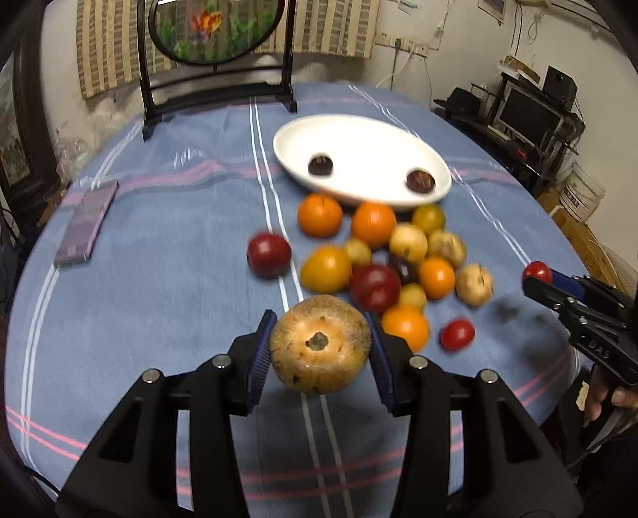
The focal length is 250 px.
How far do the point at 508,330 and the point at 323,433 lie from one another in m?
0.201

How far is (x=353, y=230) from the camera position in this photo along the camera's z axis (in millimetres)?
225

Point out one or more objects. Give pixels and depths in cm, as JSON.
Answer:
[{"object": "white oval plate", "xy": [359, 136], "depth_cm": 39.2}, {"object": "blue striped tablecloth", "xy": [160, 303], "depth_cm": 17.8}]

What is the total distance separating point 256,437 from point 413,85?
1.564 meters

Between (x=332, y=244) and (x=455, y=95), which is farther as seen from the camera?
(x=455, y=95)

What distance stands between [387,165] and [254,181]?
0.197 m

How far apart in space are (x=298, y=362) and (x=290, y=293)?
0.372 ft

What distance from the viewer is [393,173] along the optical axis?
0.330 m

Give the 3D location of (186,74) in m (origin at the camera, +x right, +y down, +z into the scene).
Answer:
(-0.602, -0.808, 0.766)

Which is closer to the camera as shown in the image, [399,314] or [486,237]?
[399,314]

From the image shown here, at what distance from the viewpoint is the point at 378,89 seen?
2.119 feet

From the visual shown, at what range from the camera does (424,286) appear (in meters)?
0.197

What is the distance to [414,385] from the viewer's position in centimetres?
6.9

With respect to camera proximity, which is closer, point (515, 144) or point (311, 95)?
point (311, 95)

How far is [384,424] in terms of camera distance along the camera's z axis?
134mm

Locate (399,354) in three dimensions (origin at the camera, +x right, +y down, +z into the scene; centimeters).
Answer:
(3.0, 3.9, 8.4)

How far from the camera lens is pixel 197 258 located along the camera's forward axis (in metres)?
0.213

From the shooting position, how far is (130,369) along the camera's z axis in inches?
5.35
